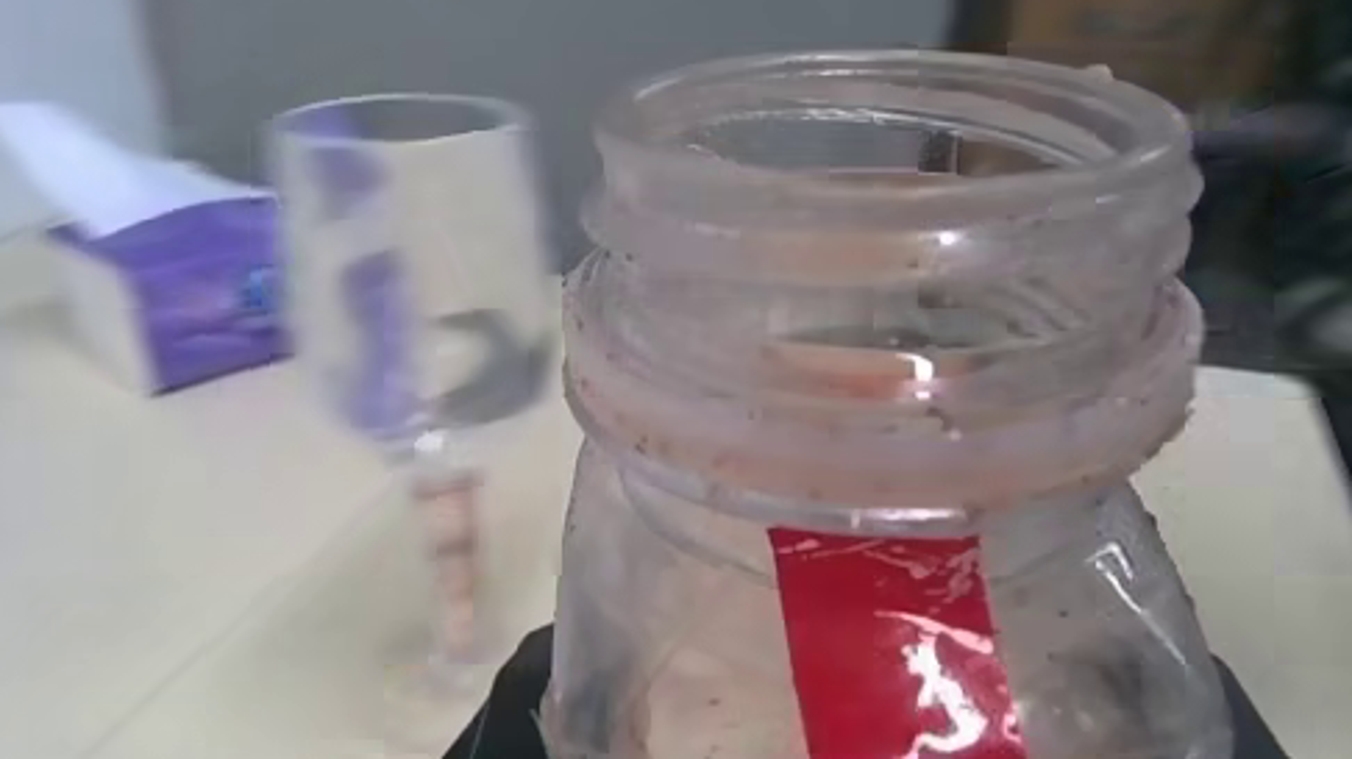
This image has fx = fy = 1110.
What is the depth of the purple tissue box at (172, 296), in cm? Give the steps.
True size ≈ 7.5 cm
Opposite edges: (161, 219), (186, 384)
Size in the image = √((186 − 161)² + (384 − 219)²) = 167 px
Distance = focal length × true size / size in the image = 1110 × 7.5 / 167 = 49.9 cm
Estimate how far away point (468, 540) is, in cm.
30.5
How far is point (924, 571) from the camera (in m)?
0.06
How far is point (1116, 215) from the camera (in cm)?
6.0
